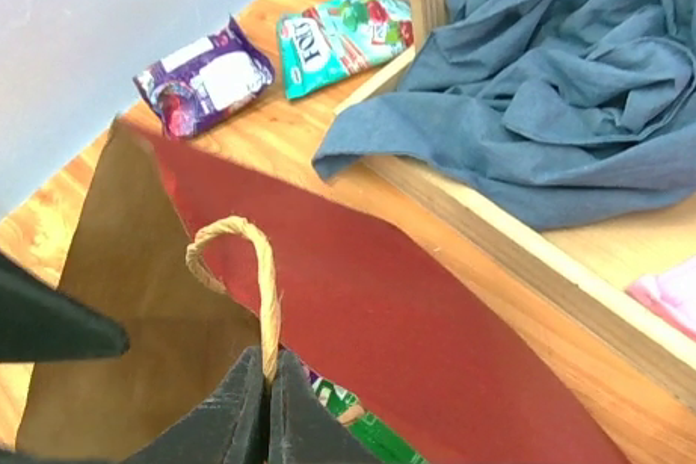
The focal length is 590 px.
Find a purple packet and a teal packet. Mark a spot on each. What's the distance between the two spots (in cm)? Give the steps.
Purple packet: pixel (204, 80), depth ≈ 64.8 cm
Teal packet: pixel (346, 35), depth ≈ 63.8 cm
Offset across the image ≈ 16.3 cm
Depth offset = 64.8 - 63.8 = 1.0 cm
Distance = sqrt(offset across the image^2 + depth offset^2) = sqrt(16.3^2 + 1.0^2) = 16.3 cm
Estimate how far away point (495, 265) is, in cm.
49.4
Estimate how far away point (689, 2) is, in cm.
42.4
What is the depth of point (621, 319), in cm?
39.8
